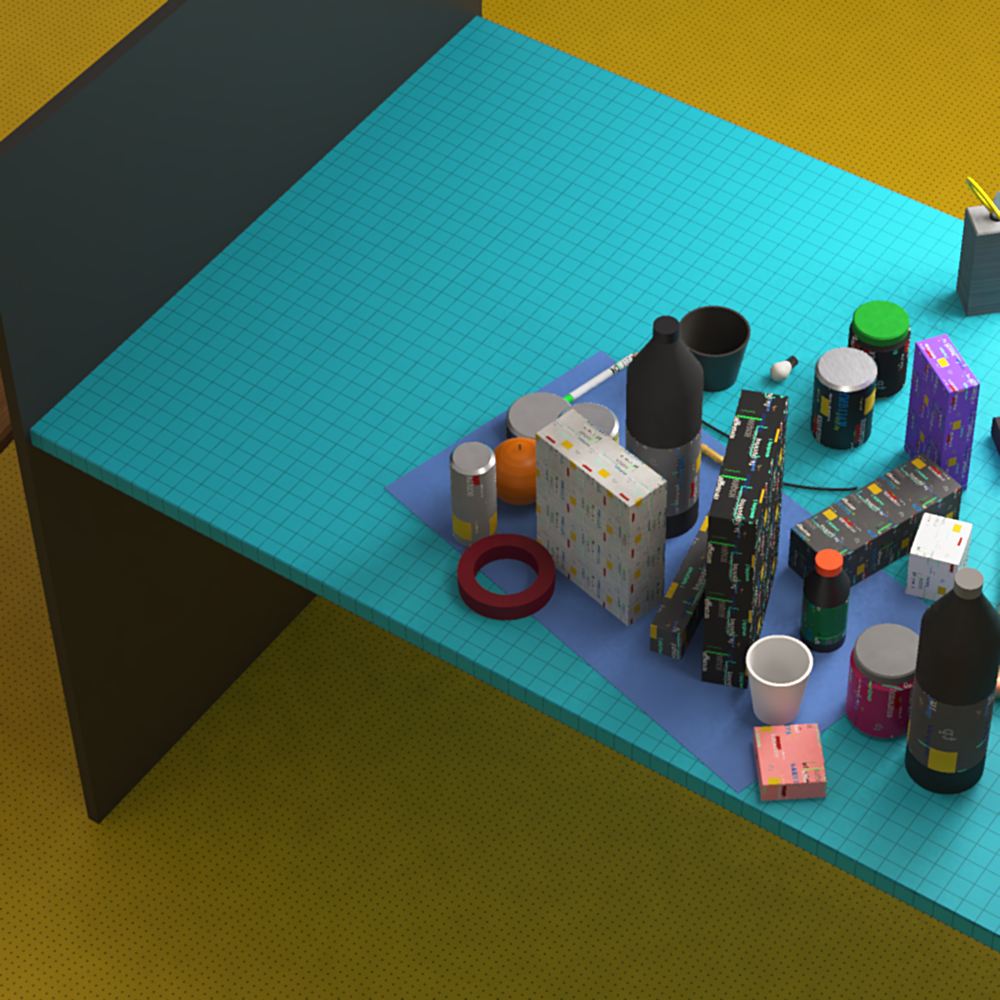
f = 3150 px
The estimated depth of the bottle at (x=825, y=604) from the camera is 3.5 m.
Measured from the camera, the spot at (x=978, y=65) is 5.5 m away.
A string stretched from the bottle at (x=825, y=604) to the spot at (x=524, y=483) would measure 0.4 m.
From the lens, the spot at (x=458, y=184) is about 4.2 m away.
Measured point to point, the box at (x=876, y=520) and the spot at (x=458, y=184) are 0.8 m apart.
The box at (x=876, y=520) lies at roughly 3.6 m from the camera.
